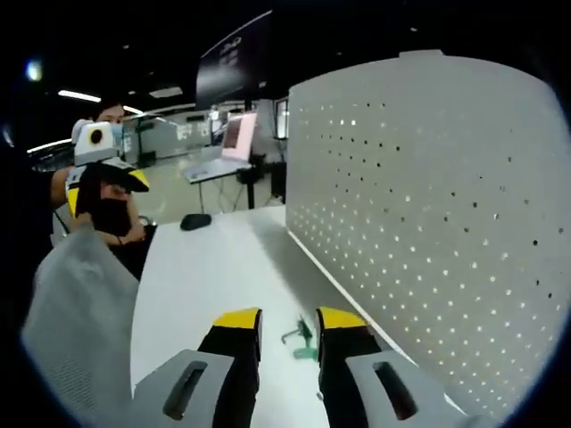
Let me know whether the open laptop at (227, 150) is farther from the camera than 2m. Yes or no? no
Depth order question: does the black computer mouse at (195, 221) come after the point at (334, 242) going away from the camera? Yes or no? yes
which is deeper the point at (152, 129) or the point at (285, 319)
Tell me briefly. The point at (152, 129), I'd say.
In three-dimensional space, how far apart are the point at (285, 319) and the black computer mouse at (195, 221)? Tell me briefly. Best guess: 0.385m.
